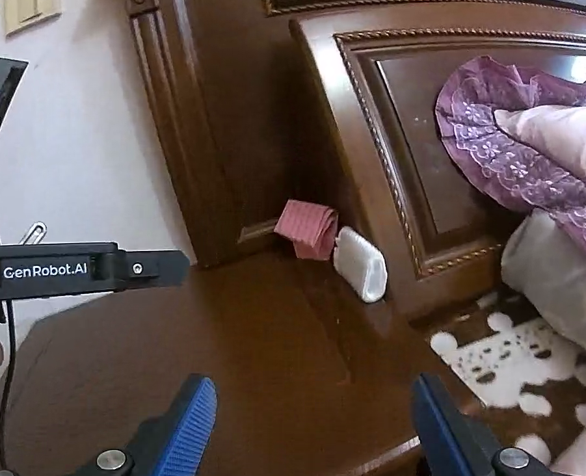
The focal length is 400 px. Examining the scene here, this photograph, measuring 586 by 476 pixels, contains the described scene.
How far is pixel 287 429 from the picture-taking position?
238 millimetres

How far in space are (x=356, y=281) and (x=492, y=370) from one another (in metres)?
0.151

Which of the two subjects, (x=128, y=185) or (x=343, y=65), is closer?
(x=343, y=65)

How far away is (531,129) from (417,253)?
0.186m

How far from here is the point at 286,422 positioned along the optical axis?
24.4 cm

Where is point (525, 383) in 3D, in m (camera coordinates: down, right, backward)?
(0.121, 0.199, -0.283)

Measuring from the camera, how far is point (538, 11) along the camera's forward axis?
0.450 metres

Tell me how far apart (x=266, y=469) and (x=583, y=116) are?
0.438m

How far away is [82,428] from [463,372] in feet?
1.099

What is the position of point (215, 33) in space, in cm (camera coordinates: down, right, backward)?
(-25.3, -9.7, -44.2)

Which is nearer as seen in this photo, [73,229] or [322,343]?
[322,343]

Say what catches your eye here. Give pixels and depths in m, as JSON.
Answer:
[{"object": "carved dark-wood headboard", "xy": [445, 54], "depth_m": 0.409}]

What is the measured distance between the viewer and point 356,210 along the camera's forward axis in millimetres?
382

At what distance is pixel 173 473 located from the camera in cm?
7.5

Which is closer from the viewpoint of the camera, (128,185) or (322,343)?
(322,343)

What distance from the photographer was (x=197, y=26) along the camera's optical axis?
433mm

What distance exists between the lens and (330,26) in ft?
1.288

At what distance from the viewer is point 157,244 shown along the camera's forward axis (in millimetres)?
525
